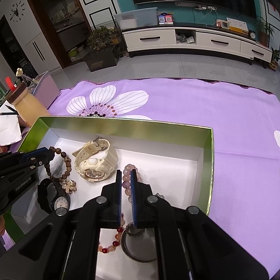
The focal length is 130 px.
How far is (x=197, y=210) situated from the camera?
0.213 ft

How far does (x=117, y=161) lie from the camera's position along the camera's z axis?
7.68 inches

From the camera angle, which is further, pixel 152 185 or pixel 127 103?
pixel 127 103

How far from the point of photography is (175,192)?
0.16 metres

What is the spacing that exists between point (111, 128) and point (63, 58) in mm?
2731

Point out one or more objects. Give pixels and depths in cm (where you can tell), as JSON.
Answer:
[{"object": "red-and-orange bead bracelet", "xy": [114, 242]}, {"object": "pink bead bracelet", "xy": [127, 178]}, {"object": "black watch", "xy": [53, 197]}, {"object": "little gold flower charm", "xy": [69, 186], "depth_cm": 17.3}, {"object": "dark bangle", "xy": [139, 250]}, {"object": "purple flower-print cloth", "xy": [214, 112], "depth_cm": 21.7}]

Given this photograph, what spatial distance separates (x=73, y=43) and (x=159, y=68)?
8.084 feet

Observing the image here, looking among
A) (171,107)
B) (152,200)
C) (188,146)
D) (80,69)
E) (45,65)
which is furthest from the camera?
(45,65)

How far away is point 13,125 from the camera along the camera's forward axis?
25.5 centimetres

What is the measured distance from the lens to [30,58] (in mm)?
1668

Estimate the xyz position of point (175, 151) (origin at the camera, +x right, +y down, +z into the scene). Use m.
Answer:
(0.045, 0.015, 0.167)

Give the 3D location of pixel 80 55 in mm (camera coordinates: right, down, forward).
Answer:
(-1266, -1891, 2274)

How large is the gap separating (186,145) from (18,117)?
0.42m

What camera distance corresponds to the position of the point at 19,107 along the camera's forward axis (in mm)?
207

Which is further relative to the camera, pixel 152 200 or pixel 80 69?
pixel 80 69

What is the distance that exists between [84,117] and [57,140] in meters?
0.14

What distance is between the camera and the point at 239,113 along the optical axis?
204mm

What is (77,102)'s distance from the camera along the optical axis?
0.32m
